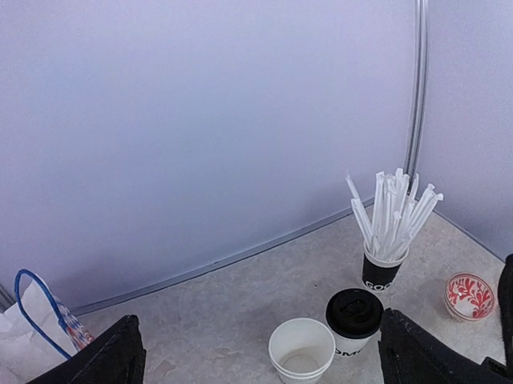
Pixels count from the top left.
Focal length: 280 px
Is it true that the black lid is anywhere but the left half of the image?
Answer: yes
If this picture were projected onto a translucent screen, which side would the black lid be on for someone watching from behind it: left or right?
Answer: left
